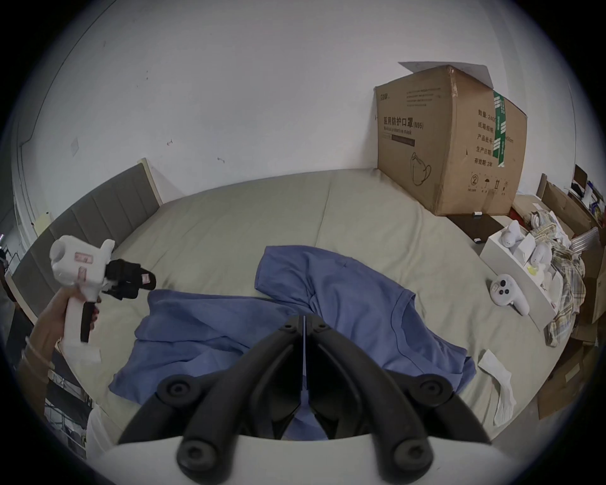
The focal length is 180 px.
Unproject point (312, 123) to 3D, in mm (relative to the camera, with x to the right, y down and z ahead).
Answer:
(52, -641, 830)

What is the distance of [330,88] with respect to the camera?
2.313 feet

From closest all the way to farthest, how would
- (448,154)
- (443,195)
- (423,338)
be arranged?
(423,338), (448,154), (443,195)

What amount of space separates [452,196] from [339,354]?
2.105ft

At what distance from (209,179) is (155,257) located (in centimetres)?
69.0

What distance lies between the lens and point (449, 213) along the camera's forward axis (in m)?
0.480

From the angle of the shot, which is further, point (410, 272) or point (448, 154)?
point (448, 154)

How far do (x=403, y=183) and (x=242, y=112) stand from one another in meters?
0.896

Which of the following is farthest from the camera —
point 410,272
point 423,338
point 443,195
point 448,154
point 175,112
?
point 175,112

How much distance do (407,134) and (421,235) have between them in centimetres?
46.3

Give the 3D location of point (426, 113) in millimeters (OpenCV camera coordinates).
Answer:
(416, -435, 403)

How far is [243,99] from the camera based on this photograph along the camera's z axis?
0.726 metres

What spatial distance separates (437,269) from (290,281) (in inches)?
12.37

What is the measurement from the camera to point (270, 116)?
0.799 metres

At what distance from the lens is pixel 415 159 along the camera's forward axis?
21.82 inches

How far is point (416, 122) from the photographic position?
47.6 cm

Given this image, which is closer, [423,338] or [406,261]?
[423,338]

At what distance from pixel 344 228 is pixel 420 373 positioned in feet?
1.247

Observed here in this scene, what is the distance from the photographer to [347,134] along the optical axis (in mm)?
861

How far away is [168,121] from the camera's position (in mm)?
727

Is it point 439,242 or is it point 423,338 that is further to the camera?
point 439,242

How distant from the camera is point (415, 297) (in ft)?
0.906

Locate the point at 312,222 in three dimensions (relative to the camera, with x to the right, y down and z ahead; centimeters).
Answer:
(2.7, -6.0, 51.8)
